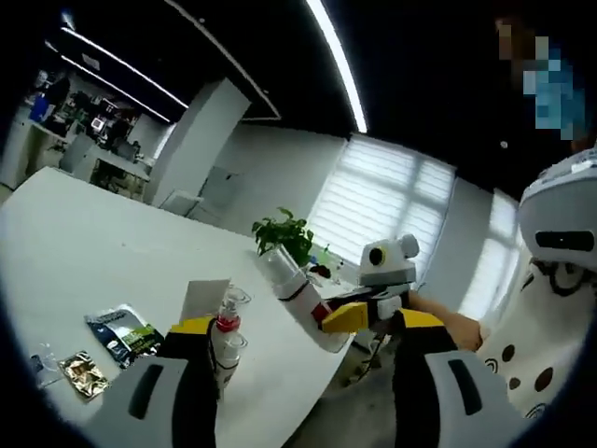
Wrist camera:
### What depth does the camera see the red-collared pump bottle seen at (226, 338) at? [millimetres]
191 millimetres

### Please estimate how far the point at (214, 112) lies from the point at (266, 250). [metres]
2.508 metres

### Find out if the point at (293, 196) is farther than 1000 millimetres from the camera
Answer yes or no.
yes

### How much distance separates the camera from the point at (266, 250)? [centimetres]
107.1 centimetres

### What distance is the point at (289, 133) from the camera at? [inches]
129.8 inches

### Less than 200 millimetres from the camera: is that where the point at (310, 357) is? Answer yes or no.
no

